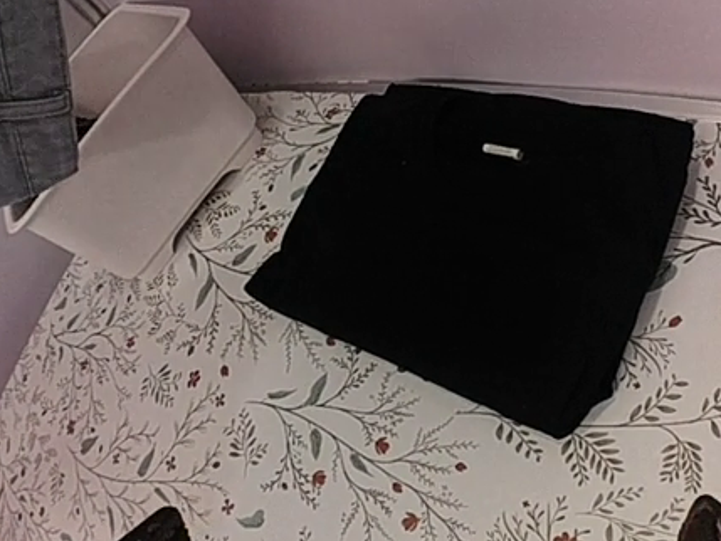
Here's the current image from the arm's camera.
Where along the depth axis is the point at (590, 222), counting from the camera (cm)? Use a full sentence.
Along the camera's viewing axis, the point at (590, 222) is 33.6 centimeters out.

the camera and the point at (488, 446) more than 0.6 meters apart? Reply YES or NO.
NO

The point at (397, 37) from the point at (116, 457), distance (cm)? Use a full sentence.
Between the point at (397, 37) and the point at (116, 457), the distance is 47.8 centimeters.

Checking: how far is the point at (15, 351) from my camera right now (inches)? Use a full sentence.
The point at (15, 351) lies at roughly 30.1 inches from the camera.

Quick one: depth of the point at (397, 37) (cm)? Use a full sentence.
In camera coordinates, the point at (397, 37) has a depth of 49.6 centimeters.

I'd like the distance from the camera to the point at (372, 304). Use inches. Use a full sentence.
The point at (372, 304) has a depth from the camera of 16.0 inches.

